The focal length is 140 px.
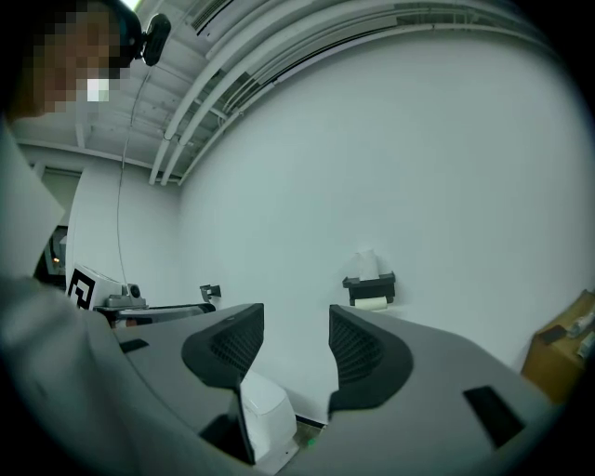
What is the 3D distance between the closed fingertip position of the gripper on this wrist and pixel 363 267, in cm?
41.6

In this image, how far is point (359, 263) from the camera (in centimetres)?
45.8

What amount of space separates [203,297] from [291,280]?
90.8cm

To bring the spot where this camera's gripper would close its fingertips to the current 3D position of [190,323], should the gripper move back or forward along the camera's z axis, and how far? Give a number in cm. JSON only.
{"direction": "back", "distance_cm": 5.1}

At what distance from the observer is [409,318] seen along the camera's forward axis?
405 mm

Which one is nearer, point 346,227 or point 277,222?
point 346,227

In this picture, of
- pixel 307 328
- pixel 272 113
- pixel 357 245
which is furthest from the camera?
pixel 272 113

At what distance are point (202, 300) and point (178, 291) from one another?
30.13 inches

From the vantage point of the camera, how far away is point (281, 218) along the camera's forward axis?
75.2cm

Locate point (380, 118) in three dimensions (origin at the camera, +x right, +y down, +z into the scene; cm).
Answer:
(40.6, -55.9, 50.1)

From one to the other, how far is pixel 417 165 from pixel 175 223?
2.775m

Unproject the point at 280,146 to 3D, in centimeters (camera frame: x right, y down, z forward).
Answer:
(-10.4, -56.2, 80.9)

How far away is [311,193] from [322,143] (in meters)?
0.285

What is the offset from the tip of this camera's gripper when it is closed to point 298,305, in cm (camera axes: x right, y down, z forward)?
(1.9, 30.1, 54.7)

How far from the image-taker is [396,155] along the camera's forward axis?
0.472 m

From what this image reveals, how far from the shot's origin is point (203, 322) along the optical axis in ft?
0.199

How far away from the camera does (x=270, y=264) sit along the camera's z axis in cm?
77.0

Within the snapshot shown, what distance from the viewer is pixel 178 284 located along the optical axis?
5.240 ft

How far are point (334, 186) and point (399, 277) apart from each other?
46.7 cm

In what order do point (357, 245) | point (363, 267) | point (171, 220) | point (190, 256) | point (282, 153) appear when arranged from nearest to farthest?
point (363, 267)
point (357, 245)
point (282, 153)
point (190, 256)
point (171, 220)

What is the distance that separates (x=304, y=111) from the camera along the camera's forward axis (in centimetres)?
73.7

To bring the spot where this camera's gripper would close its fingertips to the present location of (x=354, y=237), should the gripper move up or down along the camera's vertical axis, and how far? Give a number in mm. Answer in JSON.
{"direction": "up", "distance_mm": 40}

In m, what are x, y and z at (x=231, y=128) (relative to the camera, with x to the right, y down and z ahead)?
(-0.708, -1.142, 1.226)

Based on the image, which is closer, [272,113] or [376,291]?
[376,291]

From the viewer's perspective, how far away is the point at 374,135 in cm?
52.1

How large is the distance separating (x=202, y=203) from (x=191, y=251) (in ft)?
1.929
